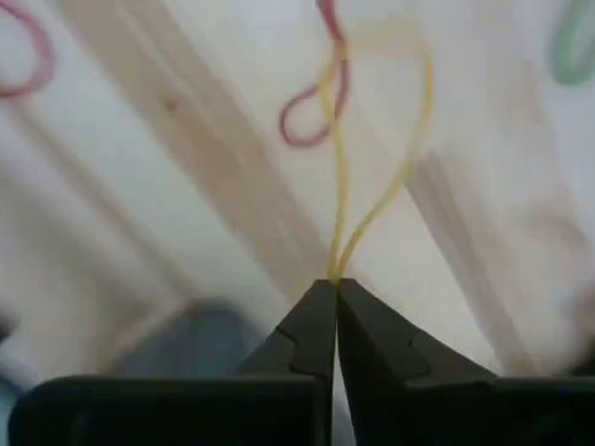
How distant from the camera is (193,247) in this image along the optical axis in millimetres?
209

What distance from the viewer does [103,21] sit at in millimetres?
165

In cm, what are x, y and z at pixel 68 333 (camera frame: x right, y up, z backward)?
(-12.2, -5.9, -21.3)

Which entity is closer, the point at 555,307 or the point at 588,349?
the point at 555,307

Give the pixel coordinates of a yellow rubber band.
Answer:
[376, 161]

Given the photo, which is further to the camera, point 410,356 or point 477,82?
point 477,82

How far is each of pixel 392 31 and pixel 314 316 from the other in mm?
158

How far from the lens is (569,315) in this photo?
283 millimetres

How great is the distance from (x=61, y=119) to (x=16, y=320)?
0.351ft

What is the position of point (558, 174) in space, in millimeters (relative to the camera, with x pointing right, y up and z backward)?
(154, 29, -237)

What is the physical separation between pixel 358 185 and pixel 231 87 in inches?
3.19

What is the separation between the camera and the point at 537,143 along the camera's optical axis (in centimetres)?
22.6

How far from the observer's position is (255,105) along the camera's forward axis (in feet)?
0.621

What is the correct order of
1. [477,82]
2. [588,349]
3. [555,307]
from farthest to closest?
[588,349]
[555,307]
[477,82]

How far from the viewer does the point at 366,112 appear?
7.90 inches

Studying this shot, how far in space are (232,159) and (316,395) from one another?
0.558 feet

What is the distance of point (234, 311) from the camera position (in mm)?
228

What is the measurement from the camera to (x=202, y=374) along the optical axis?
23.7 centimetres
